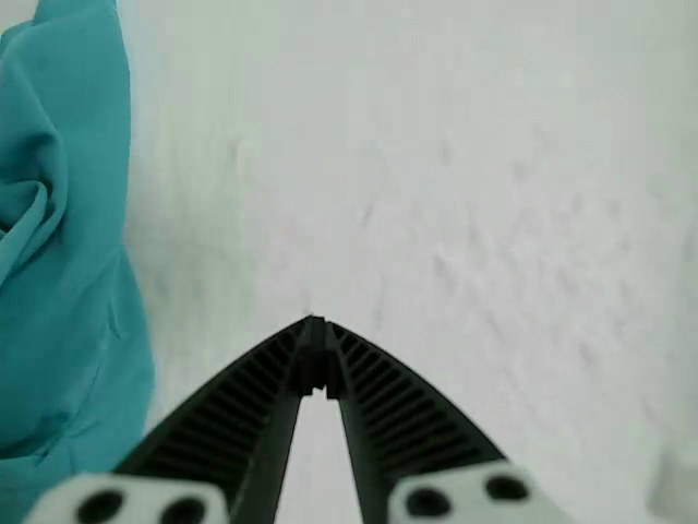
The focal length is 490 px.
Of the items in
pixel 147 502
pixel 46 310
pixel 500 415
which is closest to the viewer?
pixel 147 502

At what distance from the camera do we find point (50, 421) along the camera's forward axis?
17.2 cm

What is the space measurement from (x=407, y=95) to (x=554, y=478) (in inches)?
6.84

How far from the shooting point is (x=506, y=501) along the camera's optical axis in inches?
2.91

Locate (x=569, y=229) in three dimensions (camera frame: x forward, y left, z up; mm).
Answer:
(213, -95, 14)

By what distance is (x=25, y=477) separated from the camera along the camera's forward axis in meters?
0.162

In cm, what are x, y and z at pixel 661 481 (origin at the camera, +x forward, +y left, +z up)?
(19.8, -12.6, -8.9)

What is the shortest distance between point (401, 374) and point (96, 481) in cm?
5.9

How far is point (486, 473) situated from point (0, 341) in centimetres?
16.6

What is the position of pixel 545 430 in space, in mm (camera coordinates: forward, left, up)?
(202, -81, -69)

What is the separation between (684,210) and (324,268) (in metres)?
0.156

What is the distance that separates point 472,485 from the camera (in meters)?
0.074

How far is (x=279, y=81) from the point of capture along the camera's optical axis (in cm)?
22.7

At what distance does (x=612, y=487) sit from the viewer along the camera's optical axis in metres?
0.198

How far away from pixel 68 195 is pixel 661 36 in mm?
261

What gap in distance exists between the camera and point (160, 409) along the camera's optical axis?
21.0cm

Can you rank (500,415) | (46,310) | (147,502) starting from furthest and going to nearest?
1. (500,415)
2. (46,310)
3. (147,502)

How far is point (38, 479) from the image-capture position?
16.4cm

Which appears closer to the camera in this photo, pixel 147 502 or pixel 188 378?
pixel 147 502

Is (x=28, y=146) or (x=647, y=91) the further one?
(x=647, y=91)

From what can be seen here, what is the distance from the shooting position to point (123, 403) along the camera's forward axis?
195 mm

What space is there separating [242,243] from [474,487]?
0.164m

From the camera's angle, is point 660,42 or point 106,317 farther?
point 660,42
